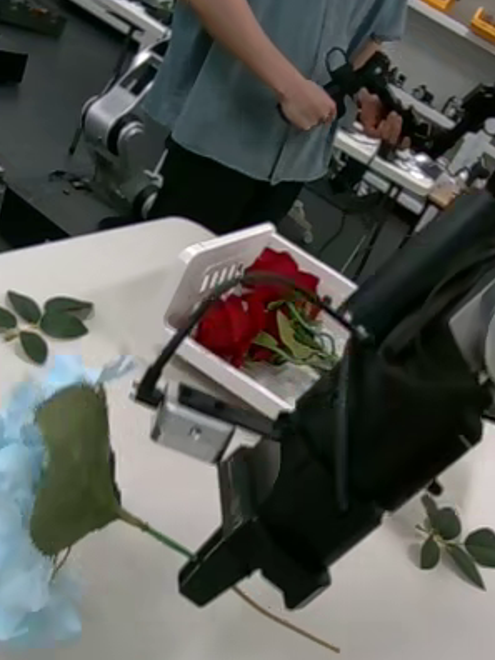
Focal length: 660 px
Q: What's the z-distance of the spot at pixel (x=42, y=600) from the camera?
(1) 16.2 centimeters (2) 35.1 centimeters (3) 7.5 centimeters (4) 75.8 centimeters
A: (2)
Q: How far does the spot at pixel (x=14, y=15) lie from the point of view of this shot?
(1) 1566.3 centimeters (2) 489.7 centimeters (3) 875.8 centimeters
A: (2)
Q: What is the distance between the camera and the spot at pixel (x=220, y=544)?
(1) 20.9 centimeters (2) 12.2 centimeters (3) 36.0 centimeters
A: (3)
